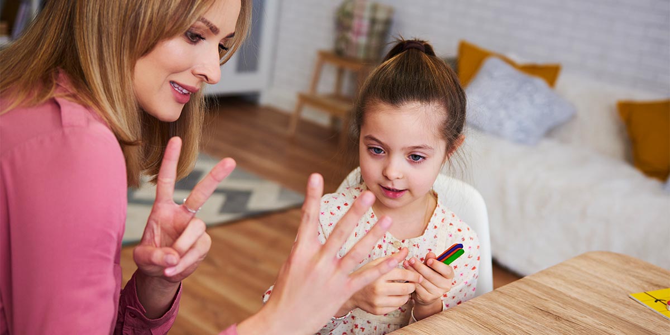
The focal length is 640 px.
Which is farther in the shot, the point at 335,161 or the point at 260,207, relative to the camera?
the point at 335,161

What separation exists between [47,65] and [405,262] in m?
0.60

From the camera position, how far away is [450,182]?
141 cm

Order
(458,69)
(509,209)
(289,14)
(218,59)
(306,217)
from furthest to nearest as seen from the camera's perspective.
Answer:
1. (289,14)
2. (458,69)
3. (509,209)
4. (218,59)
5. (306,217)

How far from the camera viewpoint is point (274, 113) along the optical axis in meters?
5.16

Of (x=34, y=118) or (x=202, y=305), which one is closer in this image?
(x=34, y=118)

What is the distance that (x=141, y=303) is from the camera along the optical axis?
1034 millimetres

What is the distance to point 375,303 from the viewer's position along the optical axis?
0.95 meters

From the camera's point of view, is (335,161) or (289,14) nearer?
(335,161)

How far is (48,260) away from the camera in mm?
719

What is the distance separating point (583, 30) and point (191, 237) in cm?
336

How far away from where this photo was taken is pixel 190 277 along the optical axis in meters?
2.39

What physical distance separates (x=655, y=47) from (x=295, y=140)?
230 centimetres

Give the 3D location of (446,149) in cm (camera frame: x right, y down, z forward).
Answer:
(23, -4, 129)

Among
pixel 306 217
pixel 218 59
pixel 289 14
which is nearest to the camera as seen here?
pixel 306 217

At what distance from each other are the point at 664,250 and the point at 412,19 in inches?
98.2

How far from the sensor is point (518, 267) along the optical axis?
2.81 m

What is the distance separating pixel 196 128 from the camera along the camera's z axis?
3.76 feet

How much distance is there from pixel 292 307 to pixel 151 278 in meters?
0.34

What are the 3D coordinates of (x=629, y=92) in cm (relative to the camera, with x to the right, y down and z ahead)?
(151, -38, 328)

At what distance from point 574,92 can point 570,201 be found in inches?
37.1

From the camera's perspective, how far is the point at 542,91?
3.29 meters

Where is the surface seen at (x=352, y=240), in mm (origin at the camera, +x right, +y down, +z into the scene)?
(36, 150, 1312)
